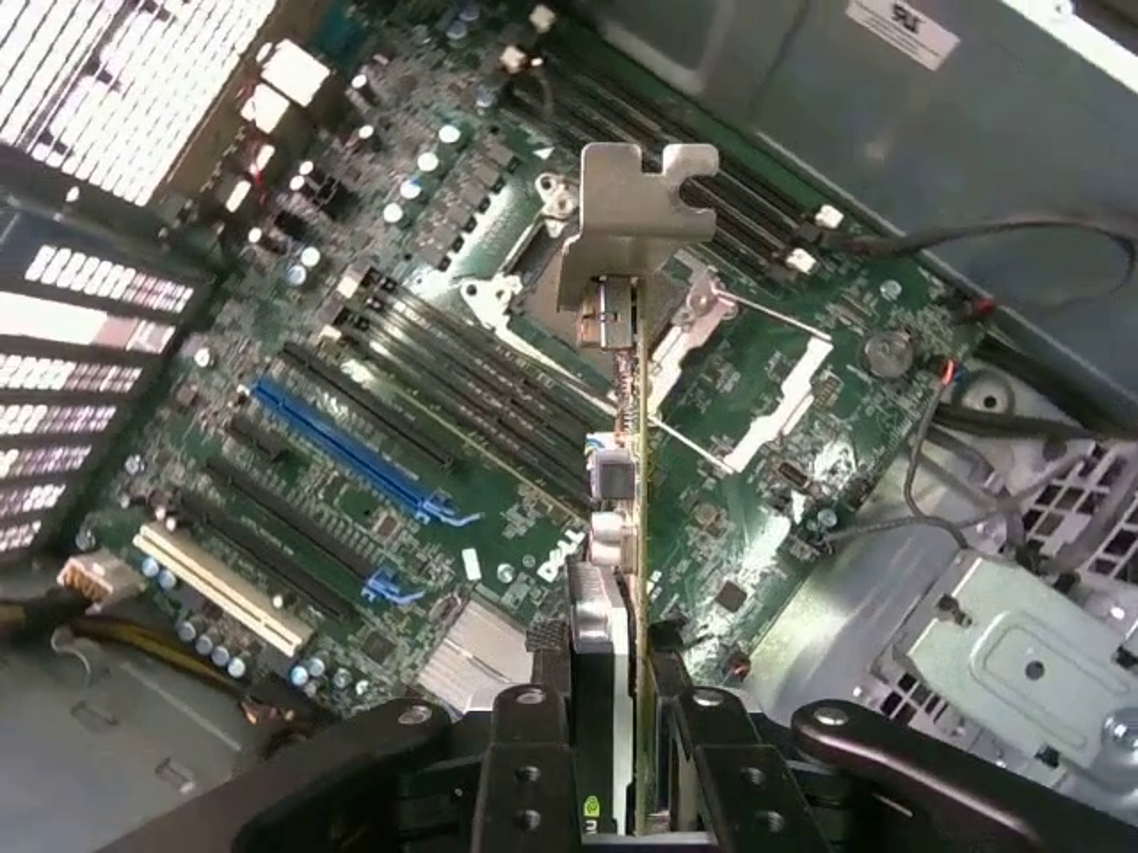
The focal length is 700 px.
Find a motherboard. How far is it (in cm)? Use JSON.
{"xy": [349, 505], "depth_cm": 30.8}
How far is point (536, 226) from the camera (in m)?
0.296
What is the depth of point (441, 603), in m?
0.306
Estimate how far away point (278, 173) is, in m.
0.299
